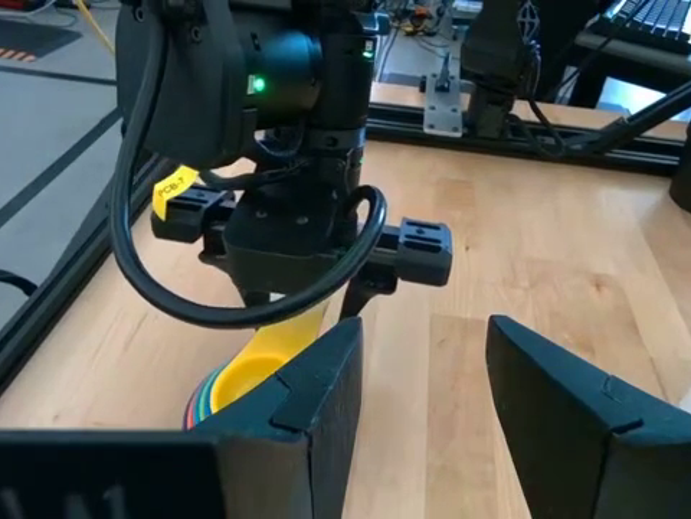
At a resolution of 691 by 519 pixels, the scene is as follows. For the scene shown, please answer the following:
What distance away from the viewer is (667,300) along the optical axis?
0.417m

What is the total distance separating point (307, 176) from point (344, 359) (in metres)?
0.175

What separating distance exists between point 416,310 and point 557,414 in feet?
1.112

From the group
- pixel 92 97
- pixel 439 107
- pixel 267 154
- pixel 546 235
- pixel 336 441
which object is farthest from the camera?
pixel 92 97

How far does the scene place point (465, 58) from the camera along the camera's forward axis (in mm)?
538

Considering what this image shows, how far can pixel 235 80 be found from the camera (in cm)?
16.8

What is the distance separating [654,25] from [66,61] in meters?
2.996

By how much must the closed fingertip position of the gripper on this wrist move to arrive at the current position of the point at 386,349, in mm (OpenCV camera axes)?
(15, 53, 268)

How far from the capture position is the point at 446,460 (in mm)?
310

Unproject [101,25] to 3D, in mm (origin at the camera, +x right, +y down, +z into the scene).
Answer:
(-1569, -1514, 3145)

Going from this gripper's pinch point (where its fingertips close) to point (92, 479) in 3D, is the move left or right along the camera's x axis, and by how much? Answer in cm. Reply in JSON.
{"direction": "left", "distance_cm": 3.9}

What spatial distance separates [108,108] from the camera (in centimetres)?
238.4

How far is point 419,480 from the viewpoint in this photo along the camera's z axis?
0.301 m

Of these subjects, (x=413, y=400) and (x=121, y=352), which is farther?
(x=121, y=352)

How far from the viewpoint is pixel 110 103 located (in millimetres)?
2421

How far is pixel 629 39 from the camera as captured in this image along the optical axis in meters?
0.725

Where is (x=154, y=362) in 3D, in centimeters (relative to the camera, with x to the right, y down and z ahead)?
(-14.3, 7.8, 36.3)

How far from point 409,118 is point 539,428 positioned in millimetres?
596

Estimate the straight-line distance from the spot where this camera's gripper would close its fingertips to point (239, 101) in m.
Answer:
0.117

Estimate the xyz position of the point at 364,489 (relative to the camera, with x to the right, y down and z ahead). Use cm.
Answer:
(1.3, 14.8, 29.7)

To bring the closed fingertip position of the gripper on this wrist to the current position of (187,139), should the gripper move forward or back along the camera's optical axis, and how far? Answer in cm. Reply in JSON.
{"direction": "forward", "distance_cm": 7.6}

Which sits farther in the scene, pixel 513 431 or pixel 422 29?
pixel 422 29

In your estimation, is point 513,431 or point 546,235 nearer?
point 513,431

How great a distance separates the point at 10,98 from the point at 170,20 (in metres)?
2.821

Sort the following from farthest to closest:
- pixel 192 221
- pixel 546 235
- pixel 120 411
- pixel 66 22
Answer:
pixel 66 22, pixel 546 235, pixel 120 411, pixel 192 221

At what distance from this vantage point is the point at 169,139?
190 millimetres

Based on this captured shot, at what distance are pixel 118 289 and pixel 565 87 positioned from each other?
81.7 cm
